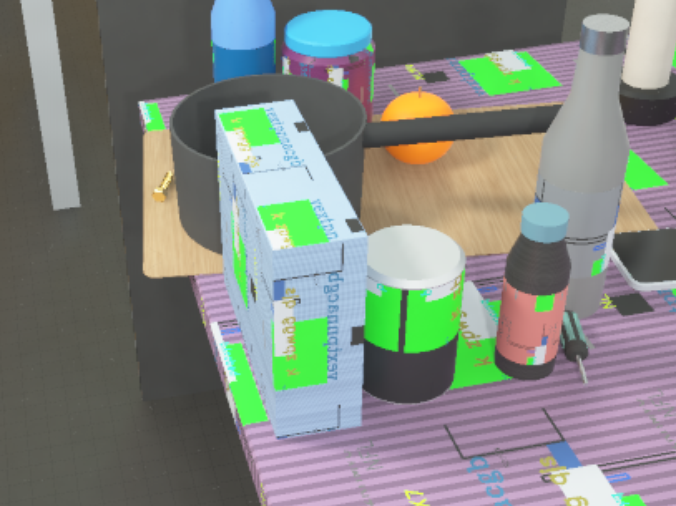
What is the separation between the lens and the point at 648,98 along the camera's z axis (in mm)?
1117

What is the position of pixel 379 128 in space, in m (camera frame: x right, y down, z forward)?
(0.034, -0.104, 0.932)

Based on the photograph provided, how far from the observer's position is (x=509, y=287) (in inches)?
30.99

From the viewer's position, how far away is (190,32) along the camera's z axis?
151.7cm

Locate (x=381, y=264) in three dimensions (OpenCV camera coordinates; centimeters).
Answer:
(2.8, 0.8, 74.6)

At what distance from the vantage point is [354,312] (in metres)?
0.715

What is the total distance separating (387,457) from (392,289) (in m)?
0.115

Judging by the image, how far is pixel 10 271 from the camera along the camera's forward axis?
217.3 centimetres

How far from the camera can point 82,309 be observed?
2.074m

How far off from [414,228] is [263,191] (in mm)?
120

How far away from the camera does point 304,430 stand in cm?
76.3

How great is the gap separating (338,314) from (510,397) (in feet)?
0.543

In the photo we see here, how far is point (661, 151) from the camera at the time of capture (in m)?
1.096

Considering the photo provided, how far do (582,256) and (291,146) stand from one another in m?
0.236

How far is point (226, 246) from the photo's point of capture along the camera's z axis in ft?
2.839

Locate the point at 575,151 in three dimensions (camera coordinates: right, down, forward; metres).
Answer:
(0.164, -0.071, 0.801)
